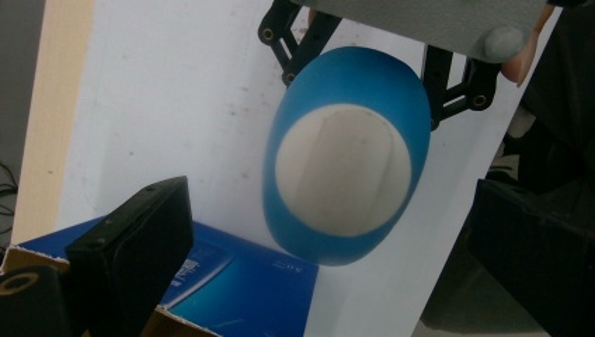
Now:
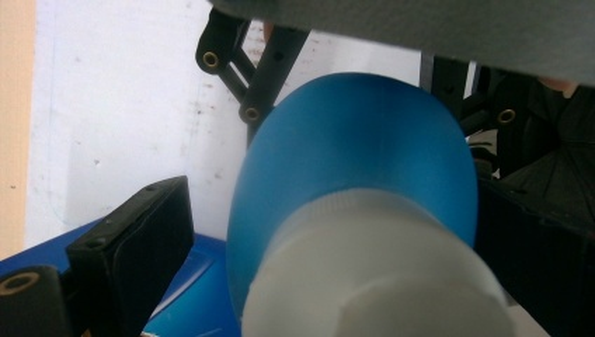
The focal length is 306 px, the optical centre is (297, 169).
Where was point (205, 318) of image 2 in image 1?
[228, 308]
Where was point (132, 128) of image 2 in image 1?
[168, 124]
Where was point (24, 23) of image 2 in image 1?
[82, 22]
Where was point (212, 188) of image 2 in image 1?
[238, 187]
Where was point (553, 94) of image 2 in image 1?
[580, 121]
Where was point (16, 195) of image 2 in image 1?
[52, 180]
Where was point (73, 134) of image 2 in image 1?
[113, 125]
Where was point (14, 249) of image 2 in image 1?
[45, 231]
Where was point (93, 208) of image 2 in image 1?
[122, 198]
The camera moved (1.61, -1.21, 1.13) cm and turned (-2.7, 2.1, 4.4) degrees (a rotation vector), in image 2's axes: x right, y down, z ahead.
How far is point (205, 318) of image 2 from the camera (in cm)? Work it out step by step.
In image 1: (228, 308)
Lens distortion: small
With the camera's turn undone = (228, 308) rotated by (2.7, -2.1, -4.4) degrees = (228, 297)
Shift in x = 228 − 205 = 23 px
Pixels from centre = 228 − 297 = -69 px
Depth = (focal length × move right − pixels from centre × move ahead) / shift = (306 × 1.61 − (-69) × 1.13) / 23 = (492.66 − (-77.97)) / 23 = 570.63 / 23 = 24.8 cm
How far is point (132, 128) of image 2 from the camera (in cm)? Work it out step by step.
In image 1: (168, 124)
Lens distortion: small
With the camera's turn undone = (168, 124) rotated by (2.7, -2.1, -4.4) degrees = (150, 119)
Shift in x = 150 − 132 = 18 px
Pixels from centre = 150 − 297 = -147 px
Depth = (focal length × move right − pixels from centre × move ahead) / shift = (306 × 1.61 − (-147) × 1.13) / 18 = (492.66 − (-166.11)) / 18 = 658.77 / 18 = 36.6 cm
